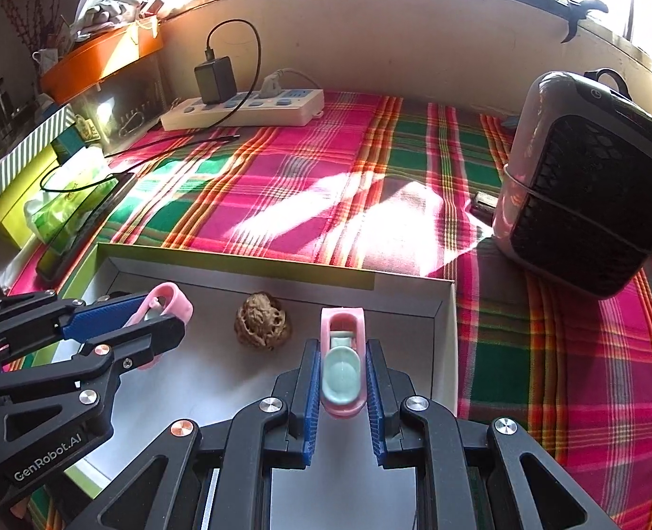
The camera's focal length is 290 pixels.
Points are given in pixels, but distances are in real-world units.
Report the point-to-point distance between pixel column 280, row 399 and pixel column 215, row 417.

That's roughly 7.5 cm.

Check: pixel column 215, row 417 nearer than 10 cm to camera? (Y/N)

N

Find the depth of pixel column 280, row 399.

Depth: 8.0 cm.

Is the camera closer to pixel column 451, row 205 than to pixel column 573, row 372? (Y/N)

N

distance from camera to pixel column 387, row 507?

9.5 cm from the camera.

